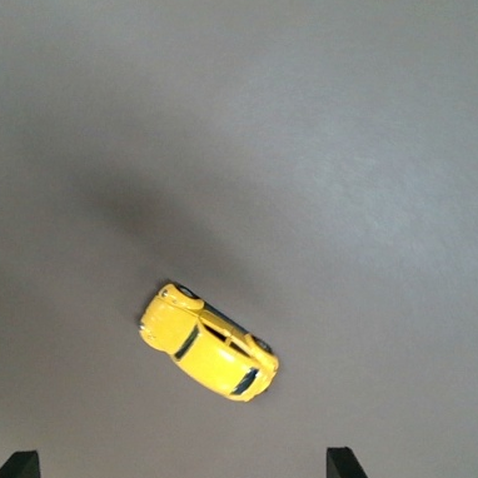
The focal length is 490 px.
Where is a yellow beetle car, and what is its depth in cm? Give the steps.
Position in the image: (215, 350)
Edge pixels: (149, 305), (266, 386)
Size in pixels = √((266 − 149)² + (386 − 305)²) = 142 px
Actual size ≈ 10.2 cm
Depth = focal length × actual size ÷ size in pixels = 490 × 10.2 ÷ 142 = 35.2 cm
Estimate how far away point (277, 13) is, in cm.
31.0
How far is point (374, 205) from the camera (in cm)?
33.0
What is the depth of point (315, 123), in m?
0.32
